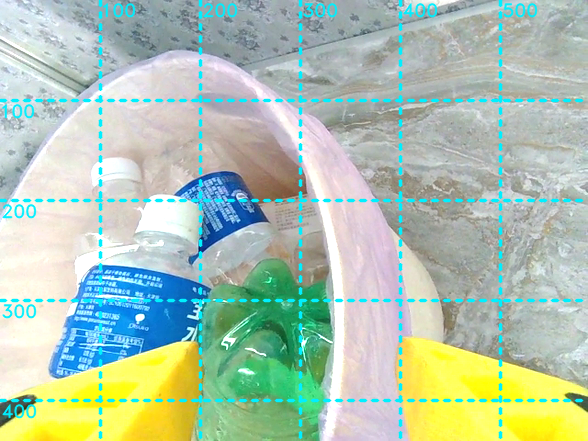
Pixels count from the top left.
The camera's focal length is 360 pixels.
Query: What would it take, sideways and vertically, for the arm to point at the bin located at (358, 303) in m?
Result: 0.019 to the right, then 0.001 up
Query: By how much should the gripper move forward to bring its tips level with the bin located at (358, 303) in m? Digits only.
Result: 0.021
